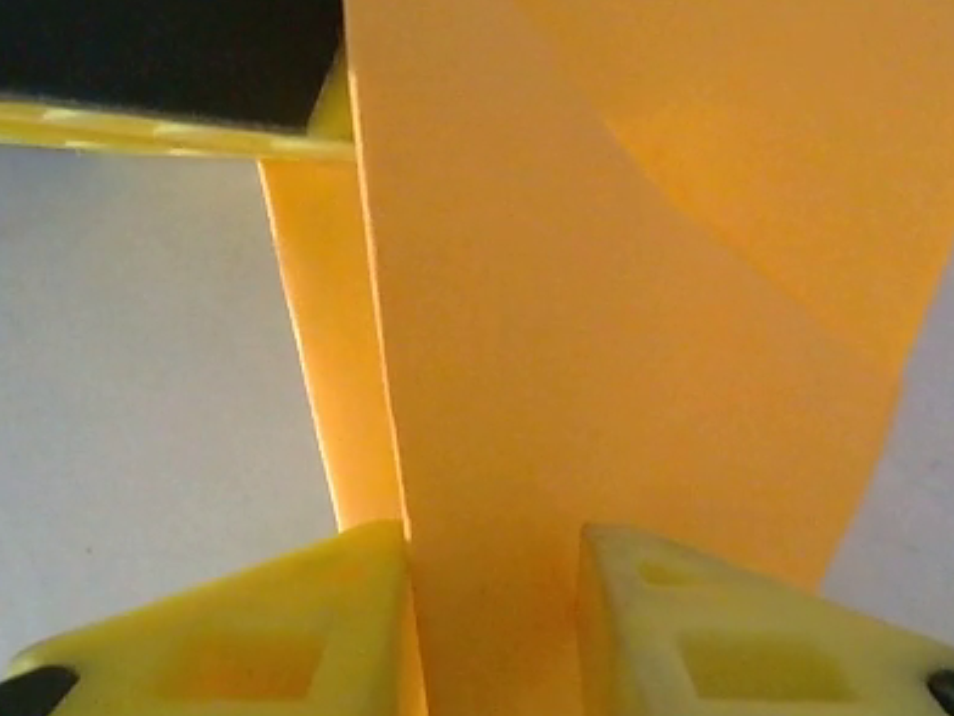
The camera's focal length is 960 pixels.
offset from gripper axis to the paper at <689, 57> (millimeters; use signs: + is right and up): [+24, +37]
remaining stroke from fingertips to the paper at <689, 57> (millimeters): 50
